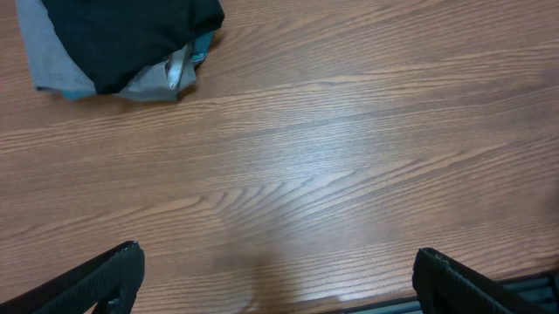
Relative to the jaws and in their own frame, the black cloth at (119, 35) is 21.4 centimeters left, 5.4 centimeters up and 33.6 centimeters forward.
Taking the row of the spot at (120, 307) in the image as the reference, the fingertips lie above it.
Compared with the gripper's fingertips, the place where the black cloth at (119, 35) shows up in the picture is higher.
